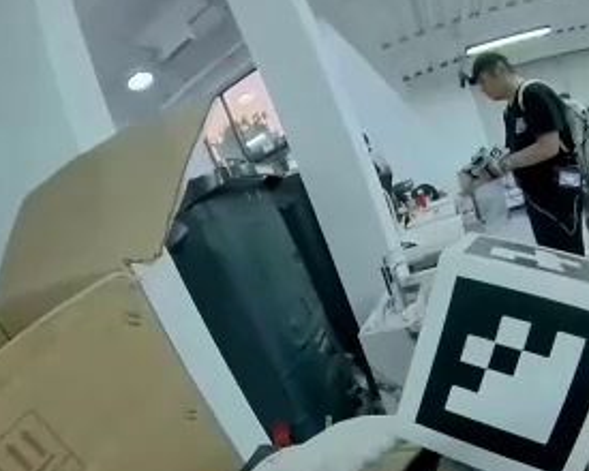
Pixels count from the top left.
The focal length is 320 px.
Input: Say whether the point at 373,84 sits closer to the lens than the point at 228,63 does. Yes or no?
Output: yes
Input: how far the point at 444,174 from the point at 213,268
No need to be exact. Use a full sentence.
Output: The Euclidean distance from the point at 444,174 to the point at 213,268 measures 552 cm.
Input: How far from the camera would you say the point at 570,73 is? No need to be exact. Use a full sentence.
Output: From where the picture was taken, the point at 570,73 is about 409 cm away.
